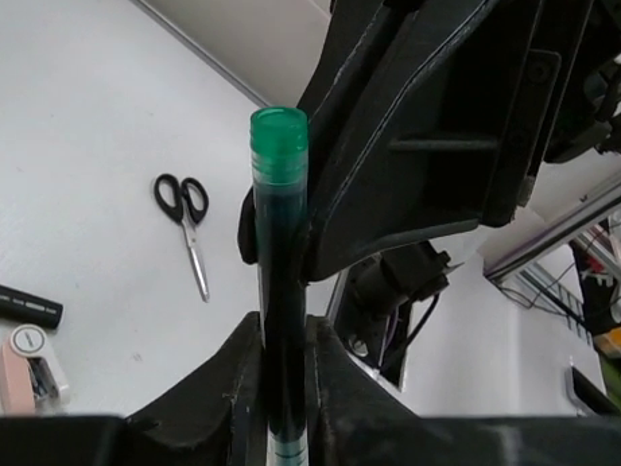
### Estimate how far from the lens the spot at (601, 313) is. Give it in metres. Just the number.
1.490

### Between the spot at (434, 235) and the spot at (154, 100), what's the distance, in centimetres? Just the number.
59.9

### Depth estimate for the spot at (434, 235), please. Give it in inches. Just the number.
5.6

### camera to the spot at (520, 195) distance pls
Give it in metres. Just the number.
0.155

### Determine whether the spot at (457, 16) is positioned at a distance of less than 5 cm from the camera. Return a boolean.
False

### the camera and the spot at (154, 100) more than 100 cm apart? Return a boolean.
False

